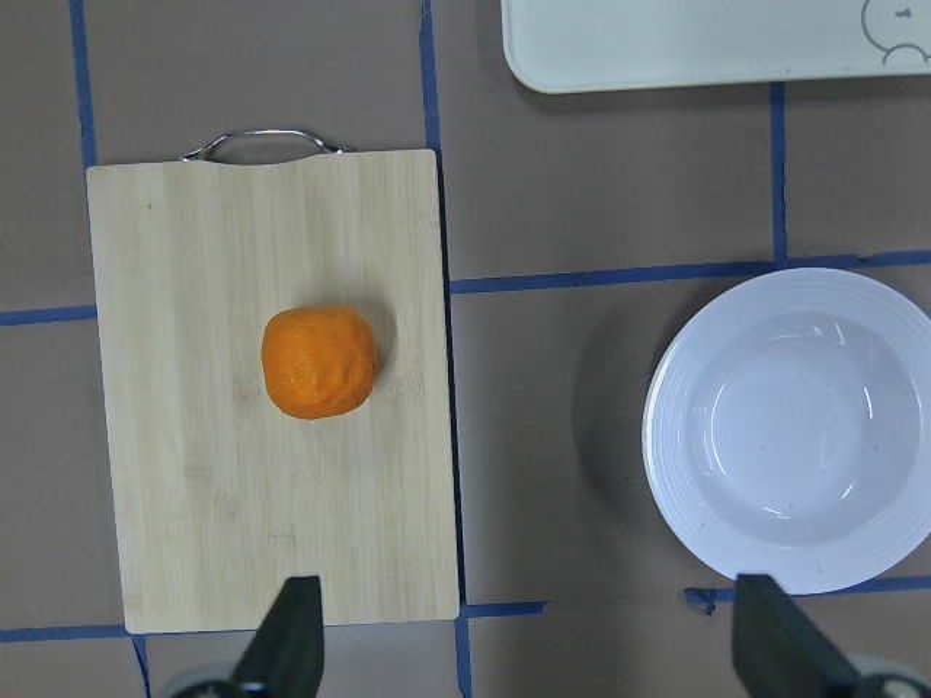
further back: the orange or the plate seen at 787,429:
the plate
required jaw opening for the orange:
7.0 cm
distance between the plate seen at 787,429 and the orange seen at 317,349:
33.6 cm
